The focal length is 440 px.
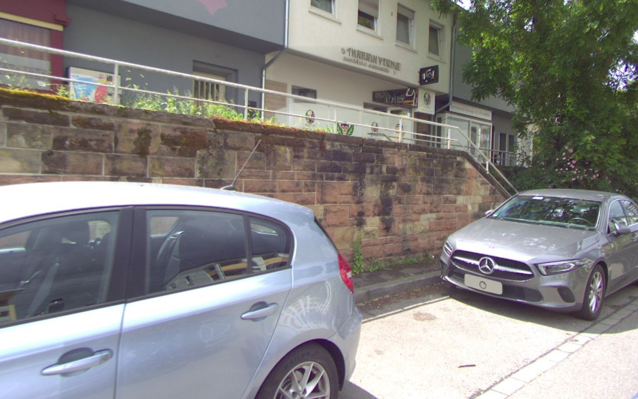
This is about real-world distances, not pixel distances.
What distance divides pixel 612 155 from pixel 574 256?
27.6 feet

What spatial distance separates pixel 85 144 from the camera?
3778mm

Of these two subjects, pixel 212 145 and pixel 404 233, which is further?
pixel 404 233

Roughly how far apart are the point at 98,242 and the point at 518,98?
13942 millimetres

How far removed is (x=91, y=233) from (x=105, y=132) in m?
1.61

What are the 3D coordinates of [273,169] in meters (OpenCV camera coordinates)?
(-0.56, -0.36, 5.30)

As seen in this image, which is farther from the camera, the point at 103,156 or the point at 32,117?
the point at 103,156

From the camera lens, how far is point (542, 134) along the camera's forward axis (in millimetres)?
13276

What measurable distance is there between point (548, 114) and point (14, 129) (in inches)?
537

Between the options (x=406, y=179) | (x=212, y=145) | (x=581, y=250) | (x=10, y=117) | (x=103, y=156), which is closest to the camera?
(x=10, y=117)

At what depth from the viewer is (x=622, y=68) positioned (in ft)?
41.7

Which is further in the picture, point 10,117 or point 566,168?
point 566,168

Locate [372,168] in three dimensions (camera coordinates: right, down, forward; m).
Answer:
(0.79, -0.45, 6.56)

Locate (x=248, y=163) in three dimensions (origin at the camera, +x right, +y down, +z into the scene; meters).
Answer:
(-0.82, -0.40, 4.97)

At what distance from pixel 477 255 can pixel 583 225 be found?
1.31m

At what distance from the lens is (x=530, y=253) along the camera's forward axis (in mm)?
5069

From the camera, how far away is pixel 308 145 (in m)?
5.63

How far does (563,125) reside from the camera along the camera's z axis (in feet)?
40.0

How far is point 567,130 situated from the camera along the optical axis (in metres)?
12.2

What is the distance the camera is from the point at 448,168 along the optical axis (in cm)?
796

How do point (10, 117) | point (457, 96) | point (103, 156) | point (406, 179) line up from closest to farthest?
1. point (10, 117)
2. point (103, 156)
3. point (406, 179)
4. point (457, 96)

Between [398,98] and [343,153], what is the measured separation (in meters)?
9.49

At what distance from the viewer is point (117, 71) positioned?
4.08 metres
